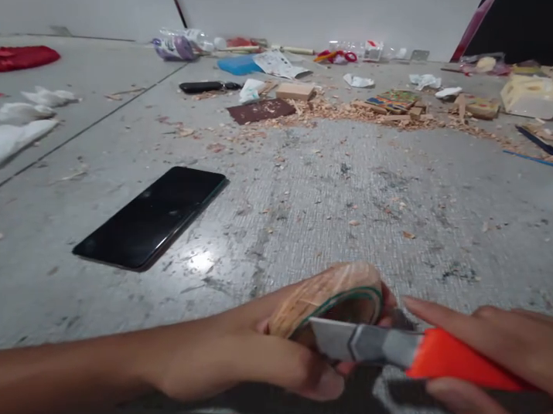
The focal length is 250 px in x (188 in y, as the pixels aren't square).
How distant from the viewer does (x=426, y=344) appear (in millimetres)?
120

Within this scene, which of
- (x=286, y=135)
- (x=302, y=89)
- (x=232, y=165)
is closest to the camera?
(x=232, y=165)

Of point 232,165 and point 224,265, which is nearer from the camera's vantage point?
point 224,265

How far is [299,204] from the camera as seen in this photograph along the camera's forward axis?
1.024ft

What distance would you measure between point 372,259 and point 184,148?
34.2 centimetres

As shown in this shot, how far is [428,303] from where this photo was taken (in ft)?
0.43

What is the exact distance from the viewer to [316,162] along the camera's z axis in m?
0.36

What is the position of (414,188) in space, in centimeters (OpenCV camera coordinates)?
(18.8, -3.3, 31.3)

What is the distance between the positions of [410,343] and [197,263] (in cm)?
20.8

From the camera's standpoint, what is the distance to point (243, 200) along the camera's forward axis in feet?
1.07

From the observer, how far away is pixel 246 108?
0.49 metres

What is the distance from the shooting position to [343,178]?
338 millimetres

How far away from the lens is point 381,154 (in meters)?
0.37

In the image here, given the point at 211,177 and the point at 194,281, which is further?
the point at 211,177

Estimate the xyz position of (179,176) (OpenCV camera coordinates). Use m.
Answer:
(-0.119, -0.054, 0.344)

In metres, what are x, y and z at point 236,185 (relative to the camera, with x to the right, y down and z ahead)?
(-0.050, -0.039, 0.344)

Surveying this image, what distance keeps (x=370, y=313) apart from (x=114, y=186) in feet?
1.16

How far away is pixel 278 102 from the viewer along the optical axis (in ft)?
1.63

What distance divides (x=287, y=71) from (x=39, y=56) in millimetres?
636

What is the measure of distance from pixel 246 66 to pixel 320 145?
1.507 feet

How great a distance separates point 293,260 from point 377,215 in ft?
0.40

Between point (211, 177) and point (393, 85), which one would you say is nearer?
point (211, 177)

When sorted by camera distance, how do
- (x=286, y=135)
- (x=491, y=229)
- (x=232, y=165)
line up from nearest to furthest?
1. (x=491, y=229)
2. (x=232, y=165)
3. (x=286, y=135)
